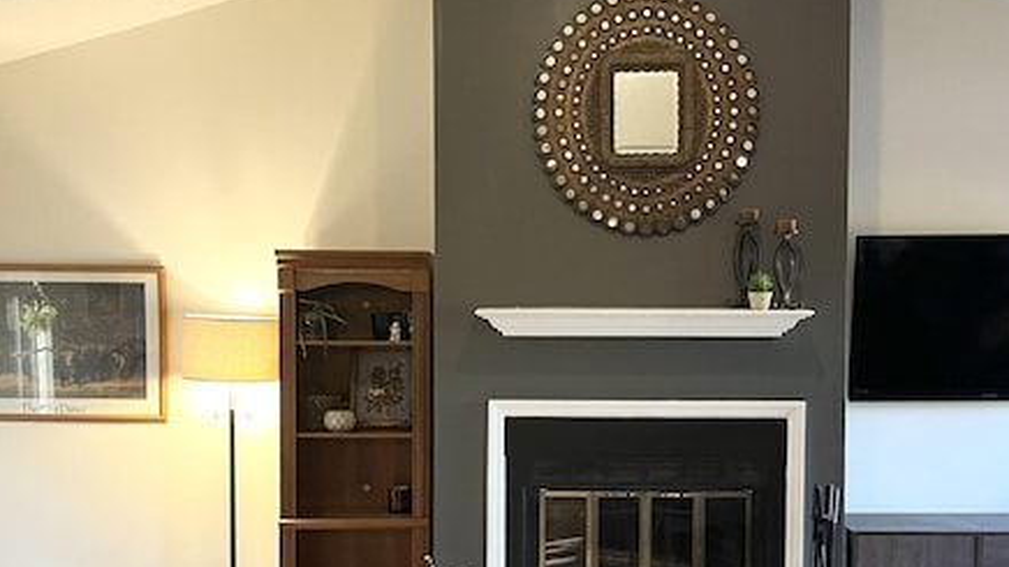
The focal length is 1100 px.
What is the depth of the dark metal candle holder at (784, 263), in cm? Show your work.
Endpoints: (786, 218), (786, 308)
Real size ≈ 33.0 cm
Apparent size = 308 - 218 = 90 px
Depth = focal length × real size / apparent size = 1100 × 33.0 / 90 = 403.3 cm
